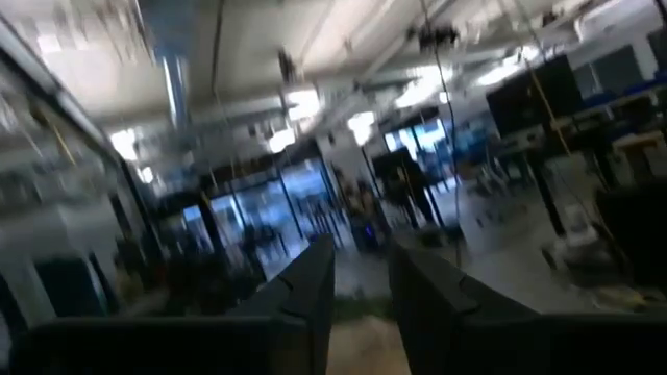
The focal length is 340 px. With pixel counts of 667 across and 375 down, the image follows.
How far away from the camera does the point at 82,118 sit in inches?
126.84

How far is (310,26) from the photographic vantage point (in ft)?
10.896

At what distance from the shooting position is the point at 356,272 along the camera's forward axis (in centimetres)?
437.4

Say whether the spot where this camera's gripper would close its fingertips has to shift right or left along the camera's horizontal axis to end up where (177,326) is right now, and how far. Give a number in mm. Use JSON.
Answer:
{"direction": "left", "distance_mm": 26}

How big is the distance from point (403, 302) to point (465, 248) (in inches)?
166.22

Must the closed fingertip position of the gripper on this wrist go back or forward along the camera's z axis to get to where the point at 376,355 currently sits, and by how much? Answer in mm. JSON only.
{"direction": "forward", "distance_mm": 494}

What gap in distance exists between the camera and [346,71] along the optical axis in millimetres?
4332

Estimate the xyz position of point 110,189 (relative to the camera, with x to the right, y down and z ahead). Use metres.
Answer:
(-2.878, -0.008, 4.379)

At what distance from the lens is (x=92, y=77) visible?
116.09 inches

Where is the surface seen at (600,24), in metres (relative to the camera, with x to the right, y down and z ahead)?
(2.652, -1.627, 3.297)

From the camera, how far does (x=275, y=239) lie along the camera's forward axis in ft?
16.465

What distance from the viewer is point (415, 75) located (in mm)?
4619

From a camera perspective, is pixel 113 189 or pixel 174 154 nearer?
pixel 113 189

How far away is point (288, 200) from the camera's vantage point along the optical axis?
514.1 centimetres

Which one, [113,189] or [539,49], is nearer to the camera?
[539,49]

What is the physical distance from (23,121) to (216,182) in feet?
7.256

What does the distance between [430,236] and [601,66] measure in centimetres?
260.2

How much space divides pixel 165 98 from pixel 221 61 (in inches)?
30.09

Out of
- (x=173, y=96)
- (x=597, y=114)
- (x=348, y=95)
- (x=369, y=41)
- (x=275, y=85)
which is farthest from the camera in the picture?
(x=348, y=95)

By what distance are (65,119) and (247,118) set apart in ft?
6.786

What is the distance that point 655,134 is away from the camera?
6.677ft

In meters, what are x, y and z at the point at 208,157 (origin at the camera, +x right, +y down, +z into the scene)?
(-1.801, -0.468, 4.960)

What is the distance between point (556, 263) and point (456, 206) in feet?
6.530

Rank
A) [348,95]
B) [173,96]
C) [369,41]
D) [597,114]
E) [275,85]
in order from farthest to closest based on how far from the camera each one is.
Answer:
[348,95] > [275,85] > [369,41] > [173,96] > [597,114]

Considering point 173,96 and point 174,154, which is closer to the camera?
point 173,96

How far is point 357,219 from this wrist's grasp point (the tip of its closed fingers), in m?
4.970

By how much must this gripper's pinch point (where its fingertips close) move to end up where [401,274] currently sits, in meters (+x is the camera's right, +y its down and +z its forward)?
(0.008, 0.004, -0.019)
